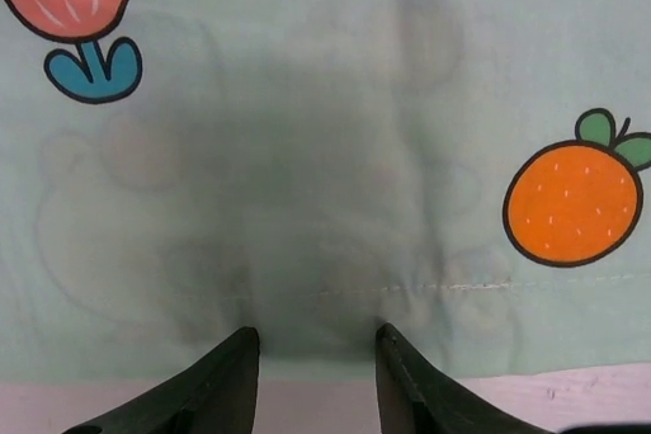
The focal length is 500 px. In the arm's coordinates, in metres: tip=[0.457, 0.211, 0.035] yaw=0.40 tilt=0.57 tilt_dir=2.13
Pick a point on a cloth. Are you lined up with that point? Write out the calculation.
Cloth: at (310, 151)
Spot straight below the gripper: (317, 329)
Error right in the picture ≈ 0.000 m
Error up in the picture ≈ 0.052 m
Picture right, in the arm's axes = (cos(yaw), sin(yaw)) = (cos(0.40), sin(0.40)) = (0.921, 0.389)
Picture up, in the arm's axes = (-sin(yaw), cos(yaw)) = (-0.389, 0.921)
Move = error right · picture right + error up · picture up = 0.000 · (0.921, 0.389) + 0.052 · (-0.389, 0.921) = (-0.020, 0.048) m
Target = tip + move = (0.457, 0.211) + (-0.020, 0.048) = (0.437, 0.259) m
Length of the move = √((-0.020)² + 0.048²) = 0.052 m
Lined up (within 0.02 m)? 0.052 ≥ 0.02, so no
